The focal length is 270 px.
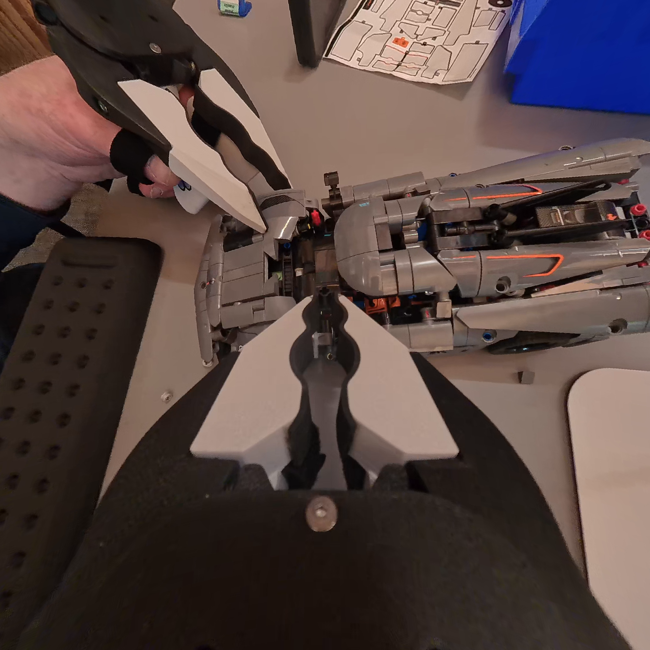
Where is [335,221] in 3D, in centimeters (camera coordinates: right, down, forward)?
(0.7, -7.3, 19.2)

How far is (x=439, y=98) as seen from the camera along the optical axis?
265 mm

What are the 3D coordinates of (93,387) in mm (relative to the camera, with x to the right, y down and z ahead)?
(-175, 47, 206)

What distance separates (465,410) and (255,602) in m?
0.062

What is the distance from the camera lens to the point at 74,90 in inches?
6.49

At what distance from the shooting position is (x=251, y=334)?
6.89 inches

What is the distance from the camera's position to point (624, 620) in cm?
15.1

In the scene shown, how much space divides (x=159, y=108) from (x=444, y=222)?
174 millimetres

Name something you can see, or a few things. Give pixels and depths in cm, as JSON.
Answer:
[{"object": "blue bin", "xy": [580, 52], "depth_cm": 20.5}, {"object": "sticker sheet", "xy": [415, 38], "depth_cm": 28.9}, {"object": "black perforated mat", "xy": [52, 351], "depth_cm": 21.5}]

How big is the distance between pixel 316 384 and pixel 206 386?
5.22 inches

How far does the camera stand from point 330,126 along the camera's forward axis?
0.889 ft

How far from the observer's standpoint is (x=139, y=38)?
0.156 m

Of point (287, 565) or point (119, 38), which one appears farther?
point (119, 38)

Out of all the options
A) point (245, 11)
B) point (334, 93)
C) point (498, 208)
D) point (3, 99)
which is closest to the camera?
point (498, 208)

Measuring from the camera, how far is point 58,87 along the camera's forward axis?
165 millimetres

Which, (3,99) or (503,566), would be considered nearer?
(503,566)

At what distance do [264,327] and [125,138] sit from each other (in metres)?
0.142
